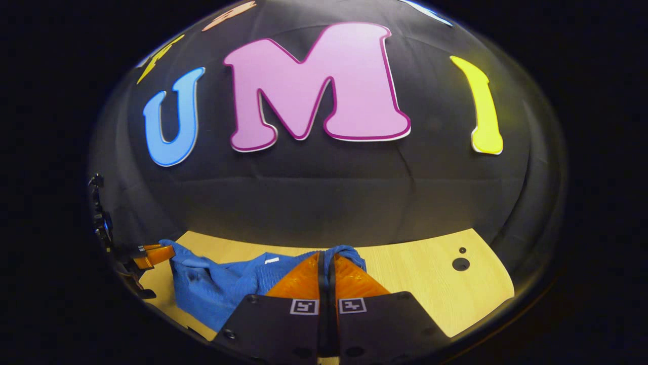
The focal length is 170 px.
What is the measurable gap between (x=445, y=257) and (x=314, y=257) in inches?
15.22

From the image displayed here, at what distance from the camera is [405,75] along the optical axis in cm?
19.5

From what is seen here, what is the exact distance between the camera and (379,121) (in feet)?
0.803

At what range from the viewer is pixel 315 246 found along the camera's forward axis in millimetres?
421

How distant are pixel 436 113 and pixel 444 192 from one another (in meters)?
0.204

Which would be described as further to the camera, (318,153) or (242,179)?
(242,179)

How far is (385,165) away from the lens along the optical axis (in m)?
0.288

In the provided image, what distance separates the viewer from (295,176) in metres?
0.316

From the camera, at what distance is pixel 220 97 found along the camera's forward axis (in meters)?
0.240

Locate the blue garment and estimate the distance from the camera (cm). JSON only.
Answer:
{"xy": [218, 287], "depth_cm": 23.9}

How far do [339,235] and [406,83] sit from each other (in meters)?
0.411

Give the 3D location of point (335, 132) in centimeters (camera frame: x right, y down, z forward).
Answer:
(1.7, -10.6, 26.3)

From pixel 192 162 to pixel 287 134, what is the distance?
0.294 metres

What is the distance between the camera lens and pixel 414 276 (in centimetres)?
27.2

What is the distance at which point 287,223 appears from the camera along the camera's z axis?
1.257 feet

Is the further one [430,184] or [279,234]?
[279,234]

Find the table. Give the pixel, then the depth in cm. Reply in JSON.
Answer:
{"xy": [420, 277], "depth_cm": 26.4}

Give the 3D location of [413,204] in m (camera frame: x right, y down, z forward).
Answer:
(0.202, 0.046, 0.328)
